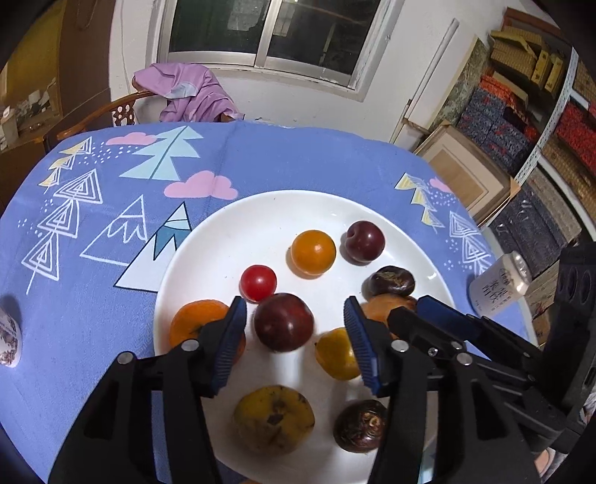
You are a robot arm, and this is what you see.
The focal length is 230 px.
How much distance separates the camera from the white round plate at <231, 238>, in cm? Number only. 18.7
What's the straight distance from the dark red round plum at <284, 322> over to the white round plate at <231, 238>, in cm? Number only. 8.8
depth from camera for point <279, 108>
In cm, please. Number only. 104.9
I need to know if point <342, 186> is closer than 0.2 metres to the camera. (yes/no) no
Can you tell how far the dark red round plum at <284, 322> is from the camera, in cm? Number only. 13.3
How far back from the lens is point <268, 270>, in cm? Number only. 16.6
